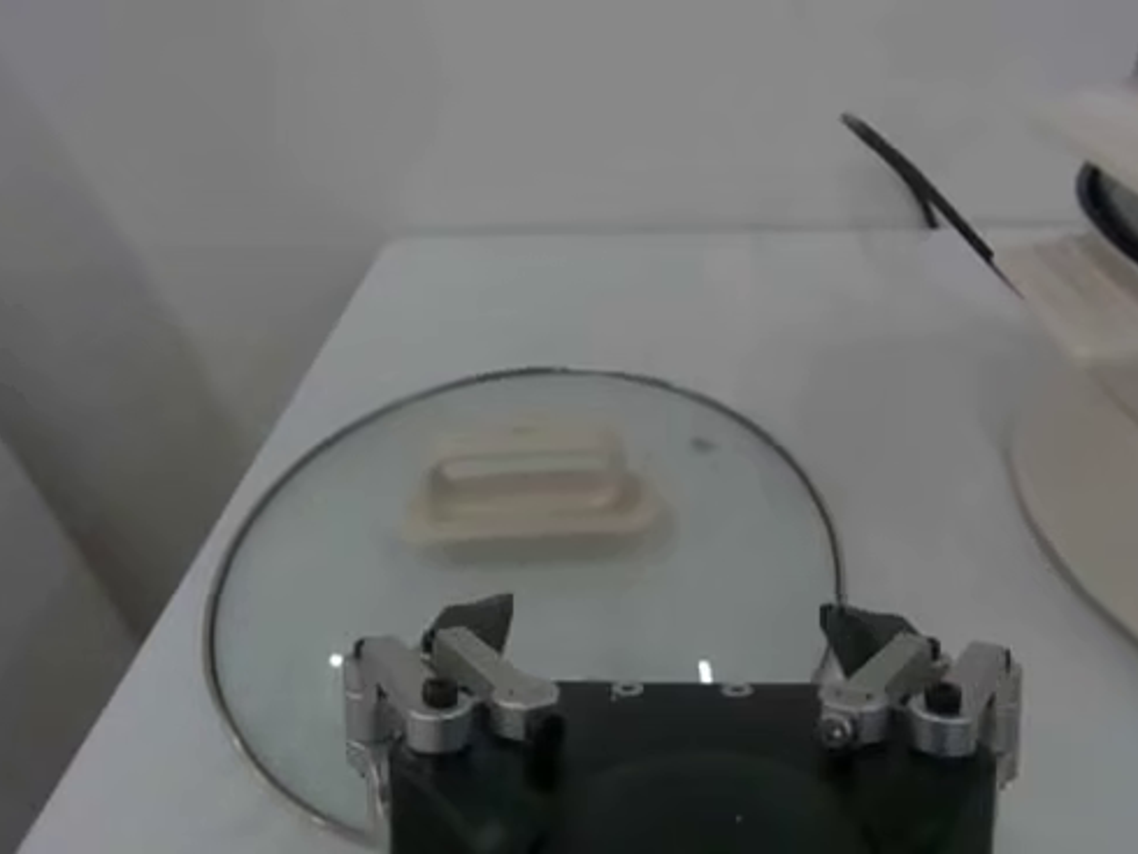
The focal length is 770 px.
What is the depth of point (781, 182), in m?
0.601
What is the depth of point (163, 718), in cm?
30.0
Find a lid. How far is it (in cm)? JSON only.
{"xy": [683, 599], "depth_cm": 33.5}
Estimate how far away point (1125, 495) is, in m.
0.308
